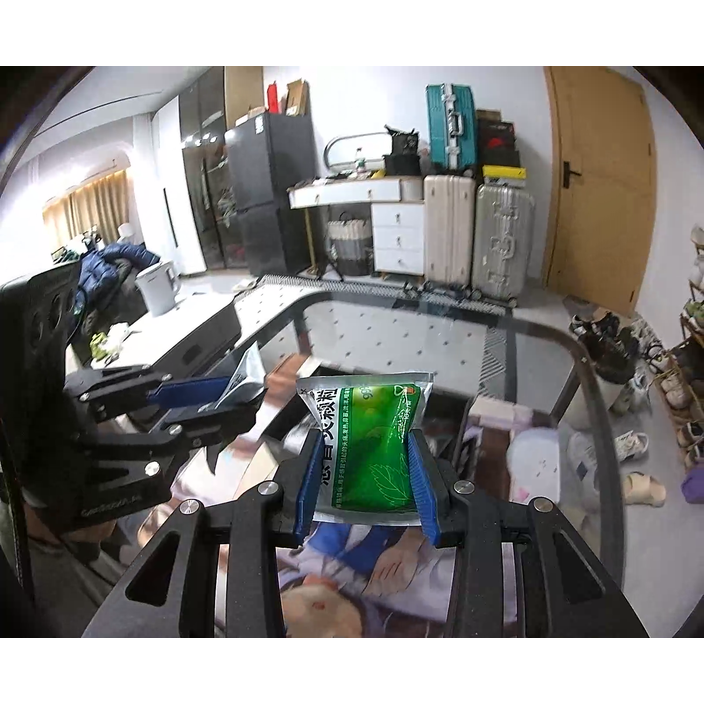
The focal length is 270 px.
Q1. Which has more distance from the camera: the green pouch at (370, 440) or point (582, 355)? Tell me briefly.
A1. Point (582, 355).

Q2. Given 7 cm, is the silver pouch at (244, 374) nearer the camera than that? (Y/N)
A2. N

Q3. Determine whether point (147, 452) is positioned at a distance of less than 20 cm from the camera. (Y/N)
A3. Y

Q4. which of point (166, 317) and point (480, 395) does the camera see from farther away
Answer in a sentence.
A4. My answer is point (166, 317).

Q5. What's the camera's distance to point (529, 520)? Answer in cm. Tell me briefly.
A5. About 6.2 cm from the camera.

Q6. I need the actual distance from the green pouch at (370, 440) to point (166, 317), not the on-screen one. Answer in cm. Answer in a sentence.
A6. That's roughly 118.8 cm.

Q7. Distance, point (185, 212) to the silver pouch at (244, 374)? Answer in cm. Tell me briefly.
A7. About 315.8 cm.

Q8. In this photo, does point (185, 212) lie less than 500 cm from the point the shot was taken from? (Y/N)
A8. Y

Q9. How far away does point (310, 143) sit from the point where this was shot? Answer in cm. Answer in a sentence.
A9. It's about 162.0 cm away.

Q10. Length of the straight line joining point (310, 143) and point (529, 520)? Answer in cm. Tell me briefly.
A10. Approximately 254.1 cm.

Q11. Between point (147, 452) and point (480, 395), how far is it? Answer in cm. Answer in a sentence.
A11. I'd say 39.3 cm.

